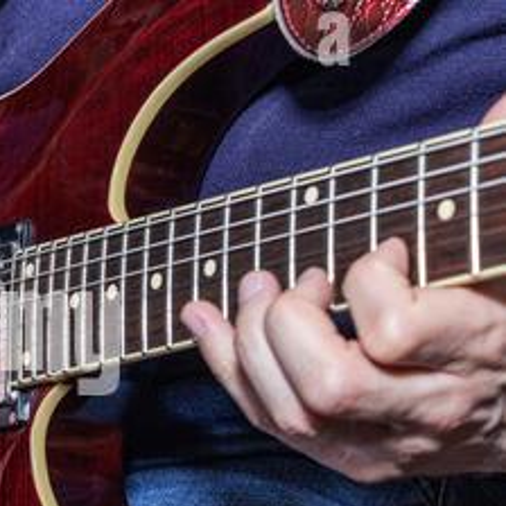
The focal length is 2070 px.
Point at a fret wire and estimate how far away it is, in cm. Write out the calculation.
Position in the image: (475, 204)
Opposite edges: (475, 274), (477, 129)
Span in the image = sqrt((477 - 475)**2 + (274 - 129)**2) = 145 px
Actual span ~ 4.7 cm
Distance = focal length * actual span / span in the image = 2070 * 4.7 / 145 = 67.1 cm
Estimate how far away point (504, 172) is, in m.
0.675
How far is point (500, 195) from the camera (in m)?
0.676
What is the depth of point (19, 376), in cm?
82.3
